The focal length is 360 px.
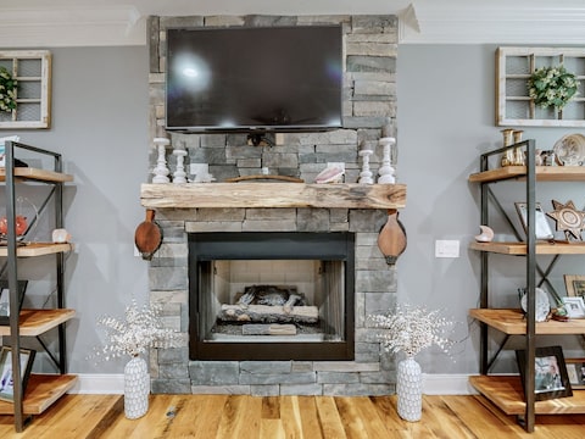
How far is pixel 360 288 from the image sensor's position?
2.36 metres

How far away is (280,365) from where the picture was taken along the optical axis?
7.67ft

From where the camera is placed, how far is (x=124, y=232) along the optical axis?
236 centimetres

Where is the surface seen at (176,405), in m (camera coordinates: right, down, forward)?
(-0.72, 1.15, 2.18)

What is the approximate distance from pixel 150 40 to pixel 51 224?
1400 millimetres

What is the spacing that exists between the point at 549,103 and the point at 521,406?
1.84 meters

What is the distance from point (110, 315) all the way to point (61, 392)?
0.51 metres

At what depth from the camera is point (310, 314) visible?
2.49 meters

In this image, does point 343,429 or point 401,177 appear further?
point 401,177

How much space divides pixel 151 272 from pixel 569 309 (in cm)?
260

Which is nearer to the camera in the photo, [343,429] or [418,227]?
[343,429]

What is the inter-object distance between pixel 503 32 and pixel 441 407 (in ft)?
8.03

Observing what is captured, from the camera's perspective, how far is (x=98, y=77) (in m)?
2.35

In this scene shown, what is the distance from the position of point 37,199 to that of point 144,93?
1.02 metres

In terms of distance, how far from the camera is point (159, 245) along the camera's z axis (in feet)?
7.47

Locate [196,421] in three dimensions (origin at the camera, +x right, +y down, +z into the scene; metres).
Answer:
(-0.55, 1.15, 2.02)

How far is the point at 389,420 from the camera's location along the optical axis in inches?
83.0

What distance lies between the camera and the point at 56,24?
228cm

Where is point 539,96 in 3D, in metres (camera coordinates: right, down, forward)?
(1.56, -0.78, 2.39)

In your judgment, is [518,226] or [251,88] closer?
[251,88]

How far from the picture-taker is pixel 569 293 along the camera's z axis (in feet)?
7.98
